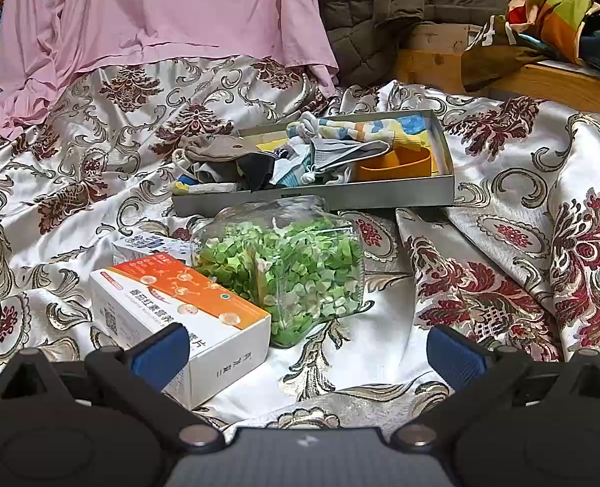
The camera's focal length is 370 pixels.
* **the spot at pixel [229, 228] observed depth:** 12.7 inches.
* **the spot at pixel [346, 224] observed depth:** 11.8 inches.
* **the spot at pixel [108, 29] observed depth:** 36.8 inches.
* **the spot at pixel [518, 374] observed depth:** 2.8 inches.
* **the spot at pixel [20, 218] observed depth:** 13.9 inches.
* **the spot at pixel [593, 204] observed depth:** 9.7 inches.
